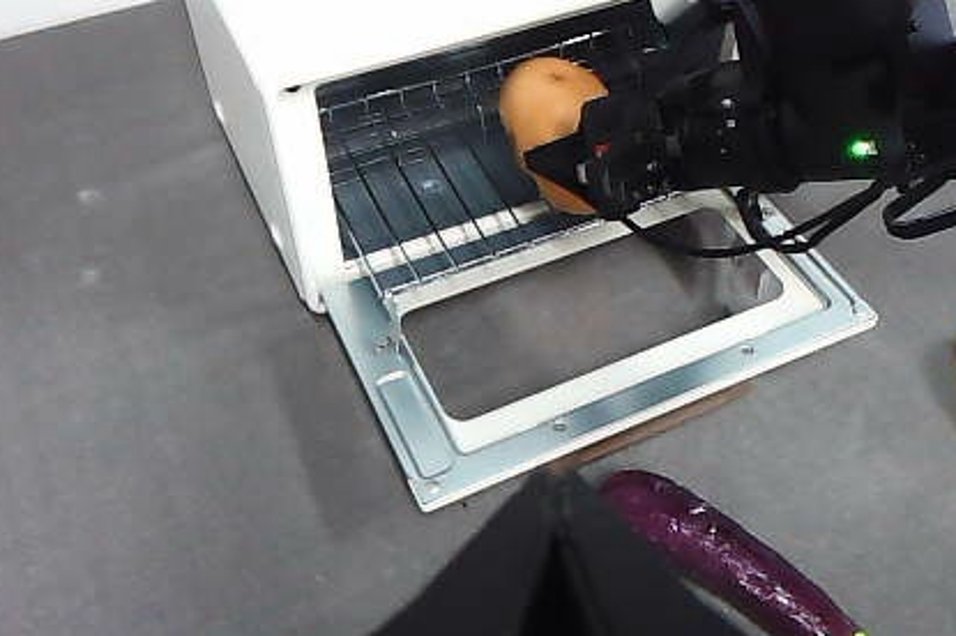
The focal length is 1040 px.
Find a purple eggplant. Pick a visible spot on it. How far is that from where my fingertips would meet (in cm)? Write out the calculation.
Where the fingertips would meet: pixel (562, 545), depth ≈ 12.3 cm
Purple eggplant: pixel (703, 540), depth ≈ 52.7 cm
Ahead = object depth - fingertip depth = 52.7 - 12.3 = 40.4 cm
Right of the fingertips ≈ 7.4 cm
Down from the fingertips ≈ 9.4 cm
Straight-line distance = √(ahead² + right² + down²) = √(40.4² + 7.4² + 9.4²) = 42.1 cm
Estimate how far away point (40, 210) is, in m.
0.69
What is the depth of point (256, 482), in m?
0.58
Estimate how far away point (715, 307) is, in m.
0.67
